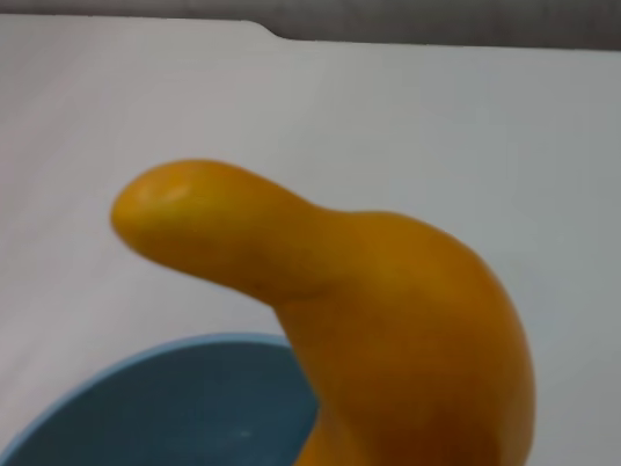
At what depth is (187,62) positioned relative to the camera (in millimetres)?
563

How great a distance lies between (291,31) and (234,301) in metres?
0.305

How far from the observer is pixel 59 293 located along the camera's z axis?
0.394 metres

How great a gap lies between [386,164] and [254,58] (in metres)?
0.185

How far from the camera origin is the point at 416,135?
41.6cm

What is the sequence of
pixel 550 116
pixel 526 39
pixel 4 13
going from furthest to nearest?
1. pixel 4 13
2. pixel 526 39
3. pixel 550 116

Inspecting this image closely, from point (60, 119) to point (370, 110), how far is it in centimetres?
25.0

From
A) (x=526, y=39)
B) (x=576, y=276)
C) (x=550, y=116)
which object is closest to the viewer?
(x=576, y=276)

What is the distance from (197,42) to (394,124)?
0.231m

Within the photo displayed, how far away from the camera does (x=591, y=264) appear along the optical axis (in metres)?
0.312

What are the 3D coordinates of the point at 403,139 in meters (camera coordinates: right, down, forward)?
(0.055, -0.055, 0.416)

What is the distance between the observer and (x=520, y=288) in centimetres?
31.3

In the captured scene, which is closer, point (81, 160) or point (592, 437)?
point (592, 437)

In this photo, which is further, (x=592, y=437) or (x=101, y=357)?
(x=101, y=357)

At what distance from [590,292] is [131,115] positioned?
355 mm

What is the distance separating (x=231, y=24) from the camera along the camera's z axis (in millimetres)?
592

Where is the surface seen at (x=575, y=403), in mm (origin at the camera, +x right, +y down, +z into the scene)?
(101, 65, 266)

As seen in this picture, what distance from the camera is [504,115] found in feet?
1.336

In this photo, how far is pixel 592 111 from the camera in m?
0.388

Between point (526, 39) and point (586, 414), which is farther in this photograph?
point (526, 39)

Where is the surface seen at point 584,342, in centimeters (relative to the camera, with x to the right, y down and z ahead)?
(11.1, 4.4, 28.4)

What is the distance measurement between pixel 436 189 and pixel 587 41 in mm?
170

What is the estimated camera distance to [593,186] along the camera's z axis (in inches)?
13.67
